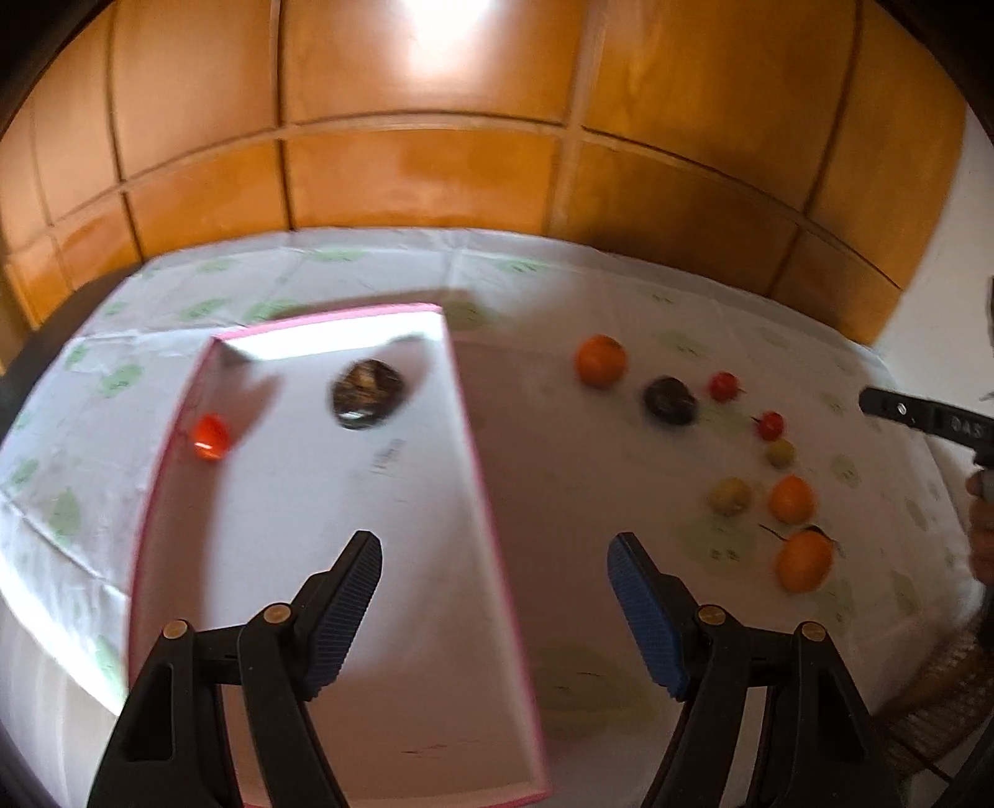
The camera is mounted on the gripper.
Which would be the incorrect pick if the instruction was 'take the one on the left in this view', the dark fruit at (367, 393) or the red tomato at (210, 437)?
Answer: the dark fruit
If the red tomato at (210, 437) were shoved to the left across the picture, would it head toward the middle or the edge?
Answer: the edge
